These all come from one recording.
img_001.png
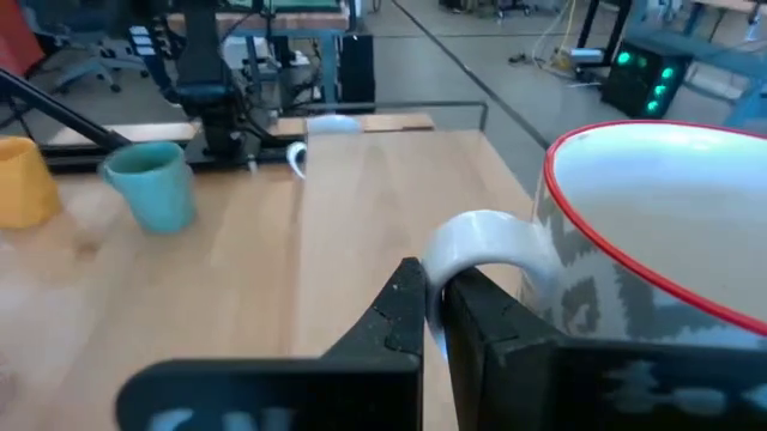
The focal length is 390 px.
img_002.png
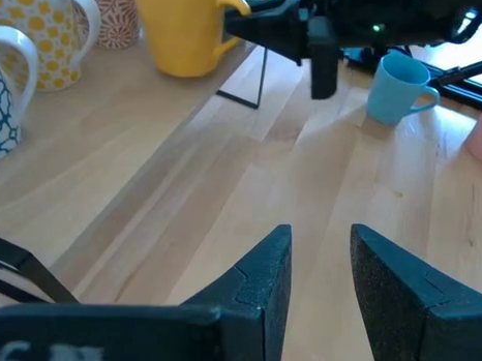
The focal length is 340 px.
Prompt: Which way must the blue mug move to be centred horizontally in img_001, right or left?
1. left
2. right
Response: 2.

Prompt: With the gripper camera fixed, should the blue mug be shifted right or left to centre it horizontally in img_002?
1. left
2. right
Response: 1.

